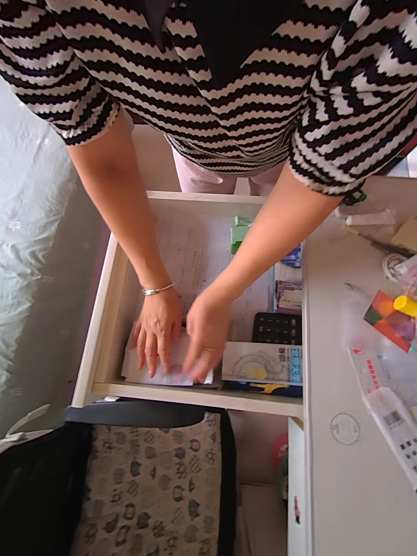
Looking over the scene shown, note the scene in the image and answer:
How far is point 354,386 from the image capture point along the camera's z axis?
346 millimetres

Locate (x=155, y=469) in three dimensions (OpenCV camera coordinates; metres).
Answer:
(-0.148, 0.532, 0.631)

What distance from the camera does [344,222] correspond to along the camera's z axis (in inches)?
16.50

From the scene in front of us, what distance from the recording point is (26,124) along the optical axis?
3.140 feet

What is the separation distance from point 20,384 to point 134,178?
0.823m

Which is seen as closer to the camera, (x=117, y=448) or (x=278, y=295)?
(x=278, y=295)

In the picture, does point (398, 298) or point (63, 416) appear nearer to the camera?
point (398, 298)

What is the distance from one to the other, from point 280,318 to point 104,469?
0.645 meters

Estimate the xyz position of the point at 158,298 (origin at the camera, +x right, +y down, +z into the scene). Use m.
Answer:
(-0.090, 0.036, 0.408)

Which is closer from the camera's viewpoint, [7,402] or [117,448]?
[117,448]

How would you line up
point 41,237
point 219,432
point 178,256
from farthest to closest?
point 41,237 > point 219,432 > point 178,256

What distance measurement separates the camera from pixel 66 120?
226 millimetres

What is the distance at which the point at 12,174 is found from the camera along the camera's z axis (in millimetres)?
911

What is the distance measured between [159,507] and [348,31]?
0.926 m

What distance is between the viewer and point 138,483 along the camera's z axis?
0.629 metres

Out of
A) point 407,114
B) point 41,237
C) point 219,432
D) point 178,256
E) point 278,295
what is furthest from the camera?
point 41,237

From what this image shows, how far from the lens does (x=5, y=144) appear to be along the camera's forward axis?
0.945 meters

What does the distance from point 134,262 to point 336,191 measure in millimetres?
306

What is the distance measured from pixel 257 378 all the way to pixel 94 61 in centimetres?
48.4

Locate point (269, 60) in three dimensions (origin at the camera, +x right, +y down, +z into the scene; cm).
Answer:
(4.7, -16.8, 17.6)

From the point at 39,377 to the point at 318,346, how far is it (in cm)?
92.9

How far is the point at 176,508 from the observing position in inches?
23.84

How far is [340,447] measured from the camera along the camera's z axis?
32.9cm
